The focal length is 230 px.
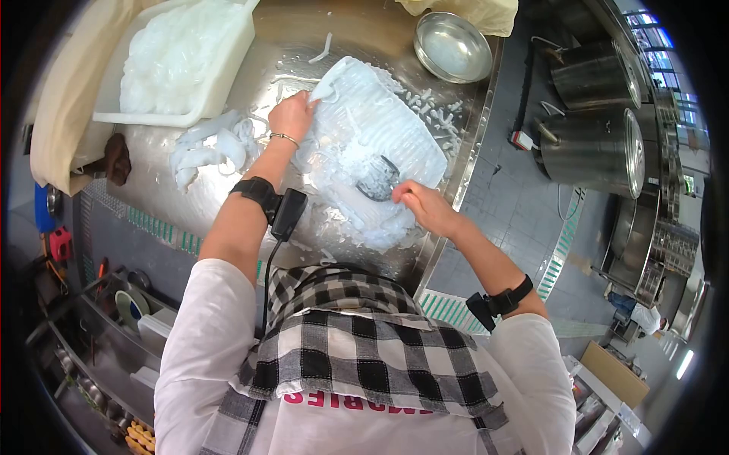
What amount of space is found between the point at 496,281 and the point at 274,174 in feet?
1.18

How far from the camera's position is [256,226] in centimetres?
27.2

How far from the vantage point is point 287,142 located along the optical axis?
1.094ft

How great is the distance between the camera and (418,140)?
426mm

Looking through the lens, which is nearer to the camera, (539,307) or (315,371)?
(315,371)

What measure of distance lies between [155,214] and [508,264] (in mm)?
719

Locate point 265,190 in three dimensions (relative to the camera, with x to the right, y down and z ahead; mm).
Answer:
(-129, -50, 284)

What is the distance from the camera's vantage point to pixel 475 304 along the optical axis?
0.33 metres

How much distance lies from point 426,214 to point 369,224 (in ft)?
0.43

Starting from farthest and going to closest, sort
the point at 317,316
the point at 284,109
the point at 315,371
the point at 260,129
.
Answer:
the point at 260,129 → the point at 284,109 → the point at 317,316 → the point at 315,371

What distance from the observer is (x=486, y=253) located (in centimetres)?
31.9

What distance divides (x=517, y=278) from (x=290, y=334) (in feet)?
1.06

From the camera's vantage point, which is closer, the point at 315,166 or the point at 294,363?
the point at 294,363

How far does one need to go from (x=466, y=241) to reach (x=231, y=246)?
1.056 feet

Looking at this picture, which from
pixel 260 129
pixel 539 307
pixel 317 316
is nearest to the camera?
pixel 317 316

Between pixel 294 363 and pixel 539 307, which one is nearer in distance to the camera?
pixel 294 363

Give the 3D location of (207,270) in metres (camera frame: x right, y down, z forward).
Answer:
(-0.159, 0.043, 0.195)

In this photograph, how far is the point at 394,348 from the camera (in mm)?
191

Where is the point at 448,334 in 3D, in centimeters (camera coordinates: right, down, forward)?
(8.7, 11.1, 21.5)

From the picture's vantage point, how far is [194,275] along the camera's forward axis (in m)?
0.19

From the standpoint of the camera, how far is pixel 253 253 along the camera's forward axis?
0.862ft

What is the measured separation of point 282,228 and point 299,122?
0.612ft

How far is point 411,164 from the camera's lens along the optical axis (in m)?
0.43
